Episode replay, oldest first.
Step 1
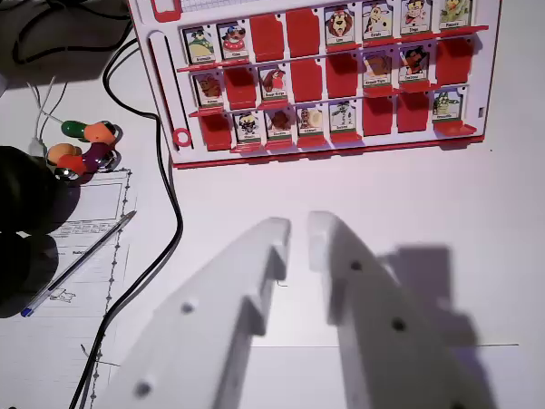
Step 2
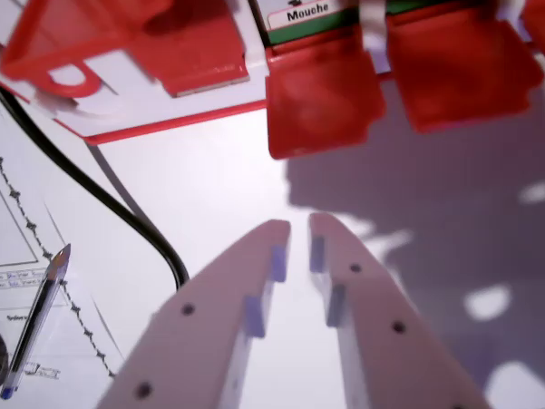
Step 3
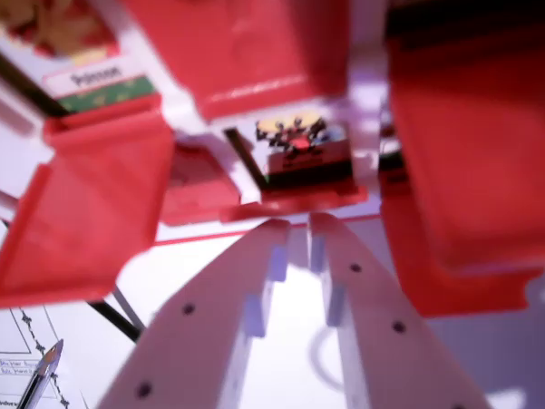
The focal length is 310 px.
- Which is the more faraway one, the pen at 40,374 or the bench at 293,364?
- The pen.
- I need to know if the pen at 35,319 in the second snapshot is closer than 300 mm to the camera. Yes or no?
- Yes
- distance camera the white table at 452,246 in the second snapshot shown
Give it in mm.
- Approximately 119 mm.
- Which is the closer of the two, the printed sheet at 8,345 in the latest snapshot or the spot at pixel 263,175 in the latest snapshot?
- The spot at pixel 263,175 in the latest snapshot is closer to the camera.
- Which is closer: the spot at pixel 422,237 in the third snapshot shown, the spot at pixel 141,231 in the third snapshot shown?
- Looks like the spot at pixel 141,231 in the third snapshot shown.
